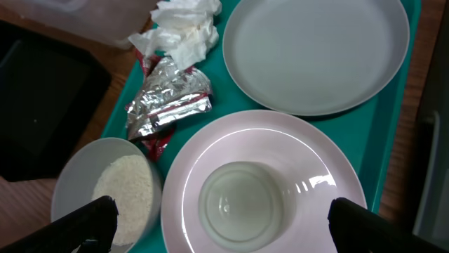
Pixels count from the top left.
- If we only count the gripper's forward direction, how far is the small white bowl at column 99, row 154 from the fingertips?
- 15.1 centimeters.
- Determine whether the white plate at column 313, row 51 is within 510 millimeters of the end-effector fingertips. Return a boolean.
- True
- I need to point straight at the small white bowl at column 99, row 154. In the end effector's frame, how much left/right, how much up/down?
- Left 14.3 centimeters, down 6.7 centimeters.
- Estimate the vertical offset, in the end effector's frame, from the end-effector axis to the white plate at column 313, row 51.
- Up 4.1 centimeters.
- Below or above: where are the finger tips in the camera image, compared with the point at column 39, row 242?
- Above.
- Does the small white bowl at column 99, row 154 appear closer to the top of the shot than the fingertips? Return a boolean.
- True.
